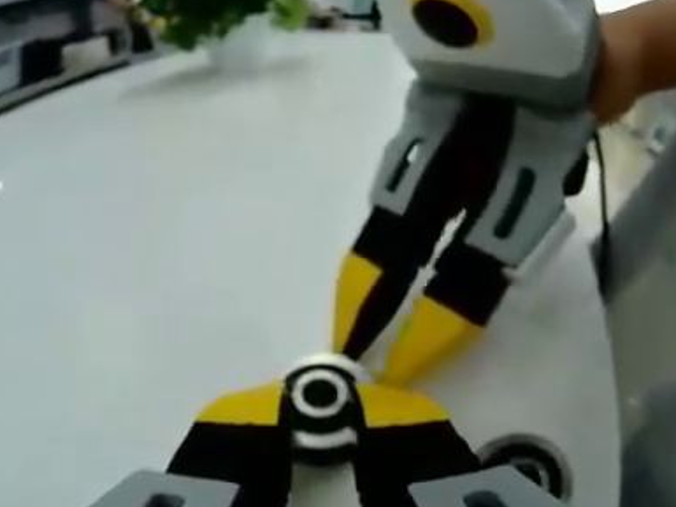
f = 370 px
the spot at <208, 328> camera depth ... 17.7 cm
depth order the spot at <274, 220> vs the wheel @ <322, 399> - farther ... The spot at <274, 220>
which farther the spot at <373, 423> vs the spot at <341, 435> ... The spot at <341, 435>
